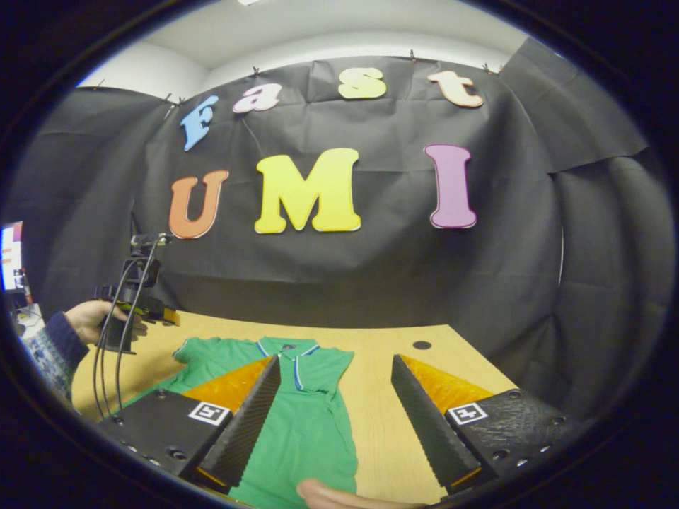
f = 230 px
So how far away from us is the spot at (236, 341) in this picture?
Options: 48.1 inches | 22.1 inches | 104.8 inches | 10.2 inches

22.1 inches

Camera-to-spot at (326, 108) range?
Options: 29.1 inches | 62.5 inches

29.1 inches

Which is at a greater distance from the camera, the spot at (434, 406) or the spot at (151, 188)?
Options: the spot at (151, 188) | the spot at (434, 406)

the spot at (151, 188)

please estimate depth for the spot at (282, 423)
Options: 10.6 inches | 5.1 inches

10.6 inches

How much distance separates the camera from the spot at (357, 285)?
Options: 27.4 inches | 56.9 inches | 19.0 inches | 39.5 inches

27.4 inches

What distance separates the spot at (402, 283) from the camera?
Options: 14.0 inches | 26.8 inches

26.8 inches

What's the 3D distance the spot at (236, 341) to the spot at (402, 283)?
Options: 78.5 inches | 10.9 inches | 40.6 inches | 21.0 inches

21.0 inches

